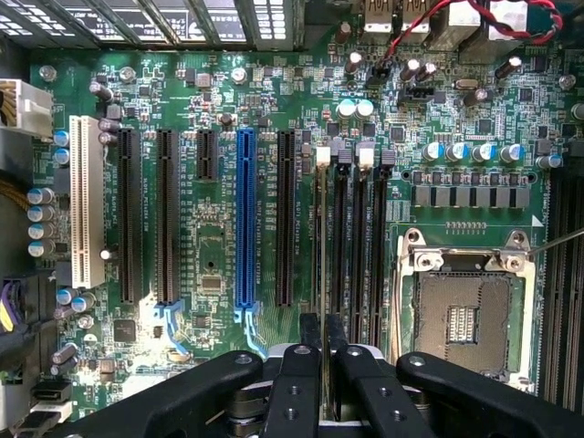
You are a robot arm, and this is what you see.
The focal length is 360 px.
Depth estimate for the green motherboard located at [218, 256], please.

Looks like 7.5 in.

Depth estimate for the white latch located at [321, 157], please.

Looks like 6.9 in.

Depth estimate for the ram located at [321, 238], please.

Looks like 7.3 in.

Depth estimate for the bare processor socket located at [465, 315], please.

Looks like 7.5 in.

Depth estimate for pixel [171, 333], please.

Looks like 7.0 in.

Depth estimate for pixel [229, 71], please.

Looks like 7.3 in.

